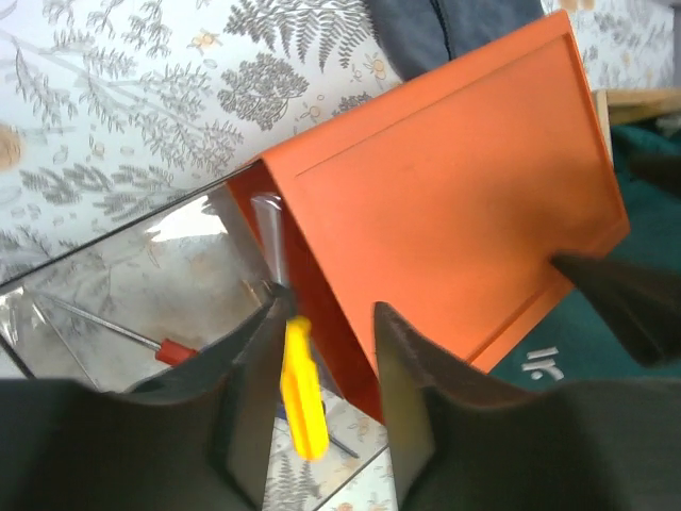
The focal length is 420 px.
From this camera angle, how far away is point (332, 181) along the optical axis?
0.19m

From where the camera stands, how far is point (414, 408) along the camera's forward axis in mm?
72

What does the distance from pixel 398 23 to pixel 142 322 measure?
1.068 feet

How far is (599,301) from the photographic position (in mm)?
243

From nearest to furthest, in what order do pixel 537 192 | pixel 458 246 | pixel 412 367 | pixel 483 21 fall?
pixel 412 367
pixel 458 246
pixel 537 192
pixel 483 21

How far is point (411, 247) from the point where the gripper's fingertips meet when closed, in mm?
78

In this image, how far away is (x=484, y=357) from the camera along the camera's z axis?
236 mm

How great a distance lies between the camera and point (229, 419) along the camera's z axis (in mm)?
69

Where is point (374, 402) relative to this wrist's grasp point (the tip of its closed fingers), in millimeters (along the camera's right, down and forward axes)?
(28, 72, 113)

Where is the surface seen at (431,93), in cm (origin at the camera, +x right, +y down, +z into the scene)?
(5.1, -8.5, 21.2)

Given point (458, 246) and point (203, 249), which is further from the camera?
point (203, 249)

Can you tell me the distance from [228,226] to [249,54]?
0.434ft

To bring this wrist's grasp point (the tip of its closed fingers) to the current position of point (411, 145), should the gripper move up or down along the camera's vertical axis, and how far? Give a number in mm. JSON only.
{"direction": "up", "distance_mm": 75}

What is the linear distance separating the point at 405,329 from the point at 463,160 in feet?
0.48

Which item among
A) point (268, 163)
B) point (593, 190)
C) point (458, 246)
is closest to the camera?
point (268, 163)

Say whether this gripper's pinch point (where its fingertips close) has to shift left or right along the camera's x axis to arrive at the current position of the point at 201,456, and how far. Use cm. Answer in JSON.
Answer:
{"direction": "left", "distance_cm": 1.6}

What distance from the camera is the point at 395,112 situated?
0.660ft

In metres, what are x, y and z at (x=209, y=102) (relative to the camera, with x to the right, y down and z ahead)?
(-0.090, -0.115, 0.304)

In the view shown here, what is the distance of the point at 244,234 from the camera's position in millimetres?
318

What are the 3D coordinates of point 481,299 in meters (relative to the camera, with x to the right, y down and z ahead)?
(0.084, 0.023, 0.235)

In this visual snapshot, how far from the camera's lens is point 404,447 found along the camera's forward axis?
0.08 metres

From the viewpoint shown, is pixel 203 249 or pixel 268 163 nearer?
pixel 268 163

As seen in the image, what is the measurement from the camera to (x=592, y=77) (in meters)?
0.52

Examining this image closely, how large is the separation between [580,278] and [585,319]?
0.431ft

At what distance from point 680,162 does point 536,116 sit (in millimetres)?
91

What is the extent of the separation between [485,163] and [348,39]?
0.20m

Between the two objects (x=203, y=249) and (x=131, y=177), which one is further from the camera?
(x=203, y=249)
